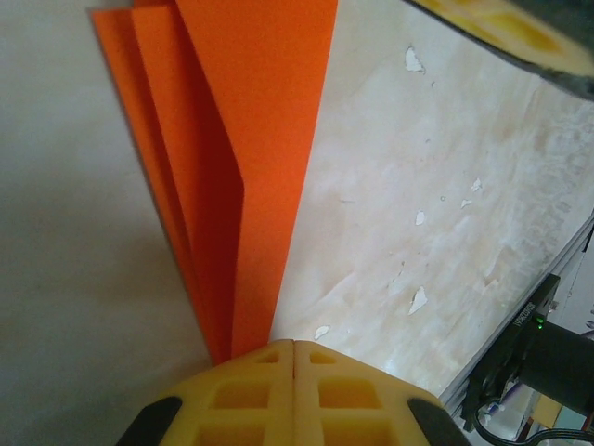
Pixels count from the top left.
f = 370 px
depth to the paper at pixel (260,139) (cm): 6.8
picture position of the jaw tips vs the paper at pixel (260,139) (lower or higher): lower
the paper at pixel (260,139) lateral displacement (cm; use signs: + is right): -0.6
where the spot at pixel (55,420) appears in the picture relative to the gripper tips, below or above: below
